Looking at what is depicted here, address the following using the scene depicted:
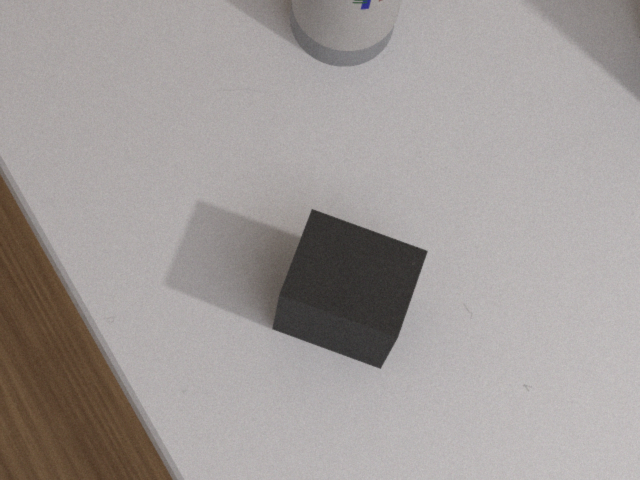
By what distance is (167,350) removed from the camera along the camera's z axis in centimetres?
53.2

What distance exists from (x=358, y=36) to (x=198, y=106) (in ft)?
0.234

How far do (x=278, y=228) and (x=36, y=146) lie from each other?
10.2 centimetres

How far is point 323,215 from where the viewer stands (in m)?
0.503

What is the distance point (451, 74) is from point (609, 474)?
17.5 cm

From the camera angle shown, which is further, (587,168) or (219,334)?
(587,168)

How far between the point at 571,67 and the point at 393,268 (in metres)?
0.144

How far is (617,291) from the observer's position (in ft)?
1.821

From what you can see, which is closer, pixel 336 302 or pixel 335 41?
pixel 336 302

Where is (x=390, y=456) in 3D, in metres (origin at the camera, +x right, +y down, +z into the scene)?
(0.027, 0.082, 0.526)

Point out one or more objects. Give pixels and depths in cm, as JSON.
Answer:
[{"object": "block", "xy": [348, 289], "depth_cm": 49.5}]

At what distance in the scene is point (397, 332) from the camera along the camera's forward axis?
491 mm

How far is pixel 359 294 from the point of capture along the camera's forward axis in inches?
19.47

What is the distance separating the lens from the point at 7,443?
1.117 meters

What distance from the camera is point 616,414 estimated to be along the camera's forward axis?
53.9 cm

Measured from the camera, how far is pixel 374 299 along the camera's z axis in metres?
0.494

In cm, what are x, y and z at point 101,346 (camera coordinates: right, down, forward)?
(-8.5, 4.1, 53.8)

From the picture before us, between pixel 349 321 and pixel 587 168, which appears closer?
pixel 349 321
